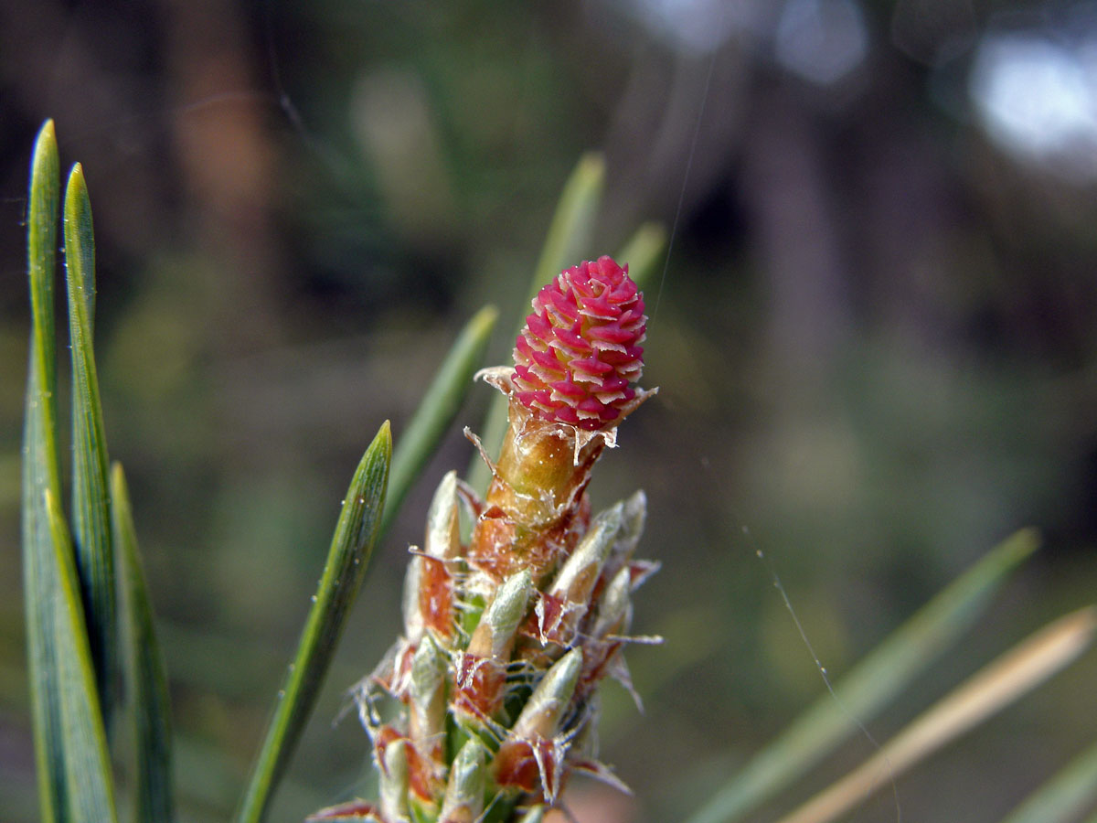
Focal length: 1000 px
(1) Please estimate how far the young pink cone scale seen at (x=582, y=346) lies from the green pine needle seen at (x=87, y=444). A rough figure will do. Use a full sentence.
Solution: Between the young pink cone scale seen at (x=582, y=346) and the green pine needle seen at (x=87, y=444), the distance is 2 centimeters.
